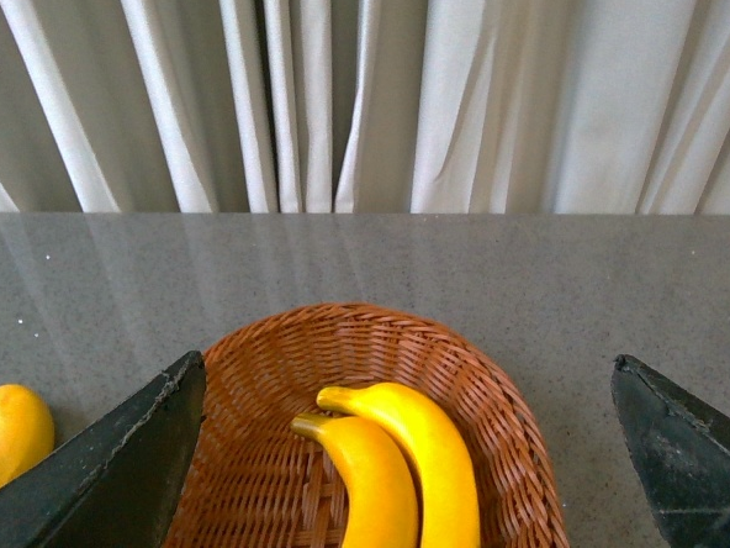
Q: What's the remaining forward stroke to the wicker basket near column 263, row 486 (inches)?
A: 4.7
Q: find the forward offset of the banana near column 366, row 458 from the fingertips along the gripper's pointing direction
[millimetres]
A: 114
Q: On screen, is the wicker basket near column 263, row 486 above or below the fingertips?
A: below
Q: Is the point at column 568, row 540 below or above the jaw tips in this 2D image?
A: below
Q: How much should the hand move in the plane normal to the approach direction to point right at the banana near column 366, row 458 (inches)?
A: left by 0.4 / down by 6.9
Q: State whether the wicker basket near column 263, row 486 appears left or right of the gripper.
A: left
